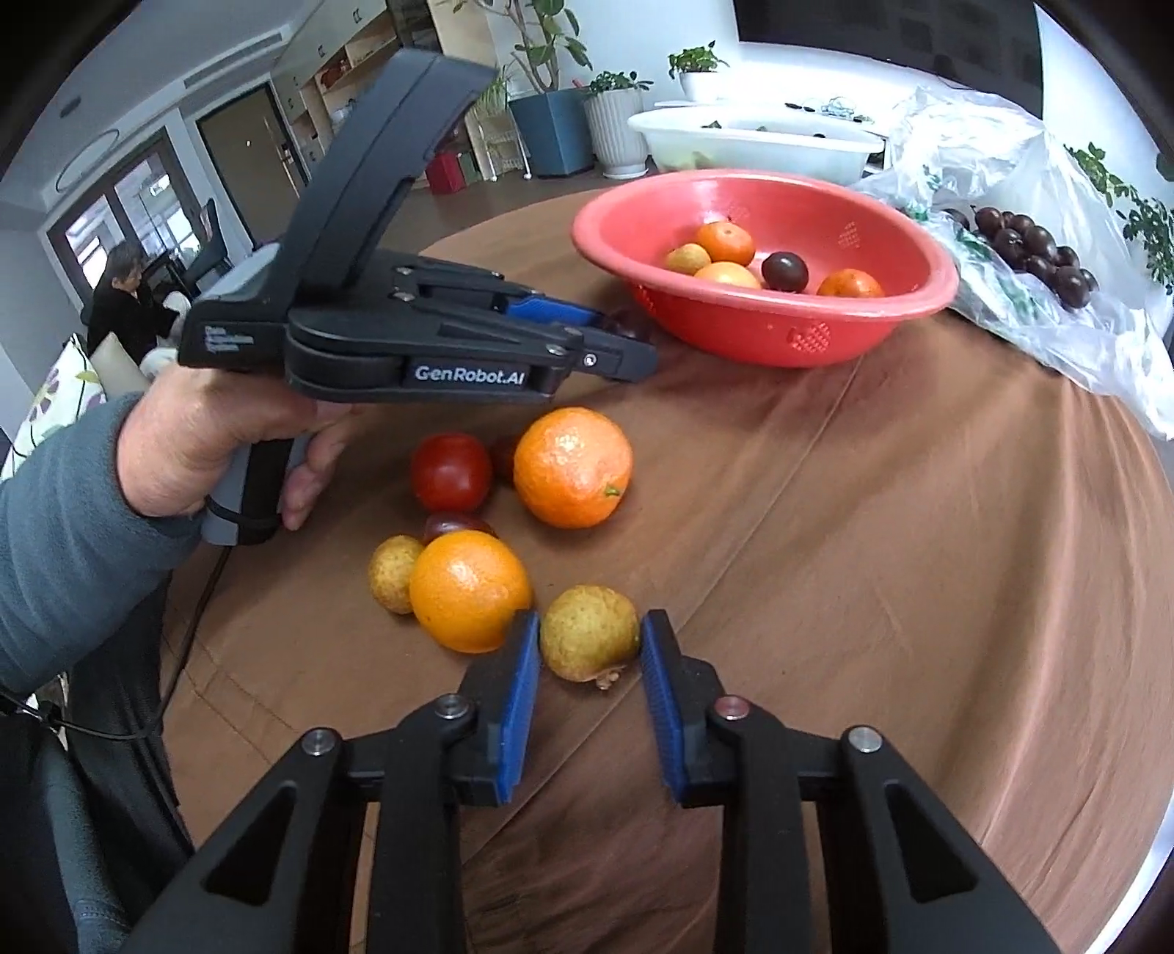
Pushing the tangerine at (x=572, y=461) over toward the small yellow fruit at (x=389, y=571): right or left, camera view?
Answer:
left
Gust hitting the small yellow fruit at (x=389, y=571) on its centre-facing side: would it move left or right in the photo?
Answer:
left
